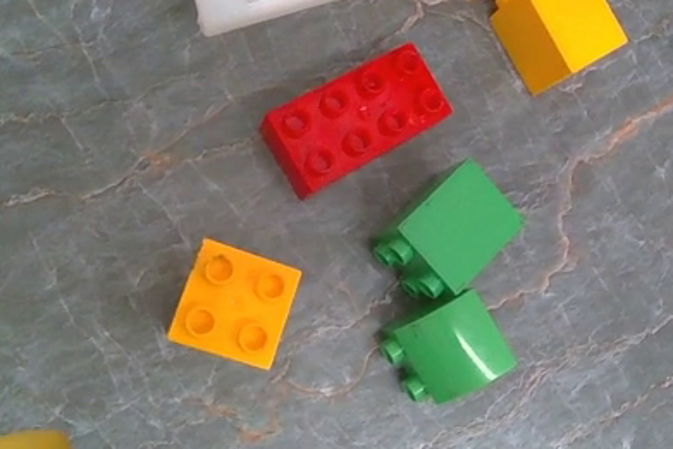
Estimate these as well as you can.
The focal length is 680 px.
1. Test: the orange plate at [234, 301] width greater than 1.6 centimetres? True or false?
true
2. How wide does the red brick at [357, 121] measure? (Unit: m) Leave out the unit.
0.031
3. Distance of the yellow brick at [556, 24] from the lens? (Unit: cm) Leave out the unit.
26.1
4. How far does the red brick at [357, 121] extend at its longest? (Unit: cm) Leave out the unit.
6.6
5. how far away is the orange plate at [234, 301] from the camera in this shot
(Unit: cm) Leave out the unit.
20.2
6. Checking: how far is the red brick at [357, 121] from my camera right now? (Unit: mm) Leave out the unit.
244
